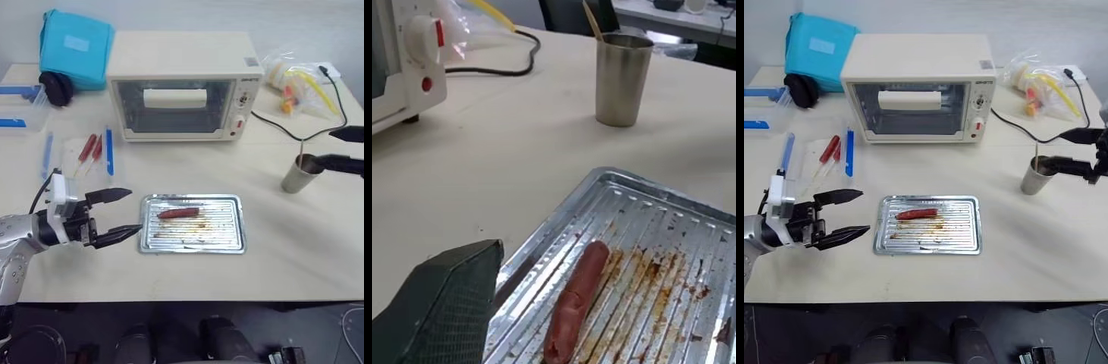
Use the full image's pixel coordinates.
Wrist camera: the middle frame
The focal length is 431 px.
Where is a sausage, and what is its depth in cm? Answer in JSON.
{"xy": [575, 301], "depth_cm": 23.7}
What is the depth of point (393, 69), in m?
0.357
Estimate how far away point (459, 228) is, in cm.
29.8
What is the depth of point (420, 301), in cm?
6.7
